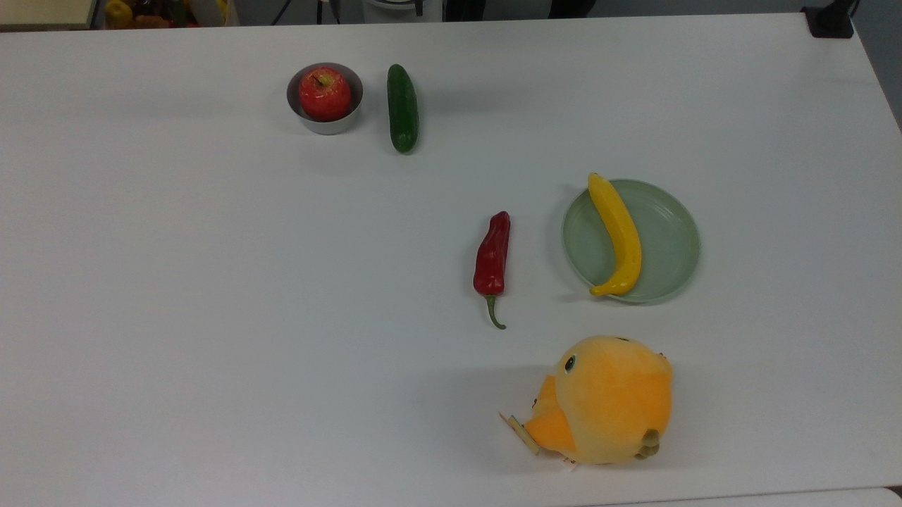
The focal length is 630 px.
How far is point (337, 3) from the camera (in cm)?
70.5
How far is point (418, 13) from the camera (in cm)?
70.4
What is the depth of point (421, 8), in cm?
69.8
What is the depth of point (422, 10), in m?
0.70
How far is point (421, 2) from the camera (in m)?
0.69
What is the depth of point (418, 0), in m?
0.68
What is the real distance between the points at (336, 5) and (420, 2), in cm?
9.2
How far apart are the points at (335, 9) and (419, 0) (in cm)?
9.5
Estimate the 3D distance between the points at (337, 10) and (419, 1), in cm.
9.3
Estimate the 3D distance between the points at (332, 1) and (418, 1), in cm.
9.3
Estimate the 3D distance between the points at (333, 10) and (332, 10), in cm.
0.2
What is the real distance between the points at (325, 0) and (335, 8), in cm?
1.3
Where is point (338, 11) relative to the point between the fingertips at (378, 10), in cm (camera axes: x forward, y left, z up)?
-0.9, 4.3, -0.5
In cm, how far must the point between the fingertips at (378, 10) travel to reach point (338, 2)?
4.4
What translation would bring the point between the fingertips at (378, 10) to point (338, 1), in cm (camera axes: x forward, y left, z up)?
-0.8, 4.3, 0.6
